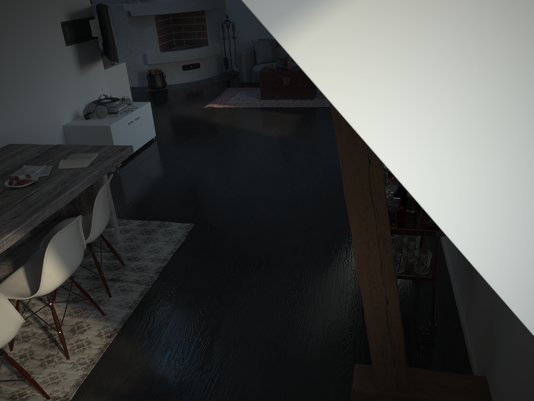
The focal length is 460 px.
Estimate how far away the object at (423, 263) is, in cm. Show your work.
Endpoints: (422, 248), (422, 274)
Physical size ≈ 14.5 cm
Size in pixels = 274 − 248 = 26 px
Distance from the camera = focal length × physical size ÷ size in pixels = 460 × 14.5 ÷ 26 = 256.5 cm
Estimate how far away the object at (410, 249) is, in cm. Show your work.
Endpoints: (411, 235), (411, 261)
Physical size ≈ 15.1 cm
Size in pixels = 261 − 235 = 26 px
Distance from the camera = focal length × physical size ÷ size in pixels = 460 × 15.1 ÷ 26 = 267.2 cm
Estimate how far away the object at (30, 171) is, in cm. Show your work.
Endpoints: (10, 176), (46, 166)
Physical size ≈ 26.3 cm
Size in pixels = √((46 − 10)² + (176 − 166)²) = 37 px
Distance from the camera = focal length × physical size ÷ size in pixels = 460 × 26.3 ÷ 37 = 327.0 cm
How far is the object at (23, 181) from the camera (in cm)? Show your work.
Endpoints: (5, 185), (38, 177)
Physical size ≈ 22.6 cm
Size in pixels = √((38 − 5)² + (185 − 177)²) = 34 px
Distance from the camera = focal length × physical size ÷ size in pixels = 460 × 22.6 ÷ 34 = 305.8 cm
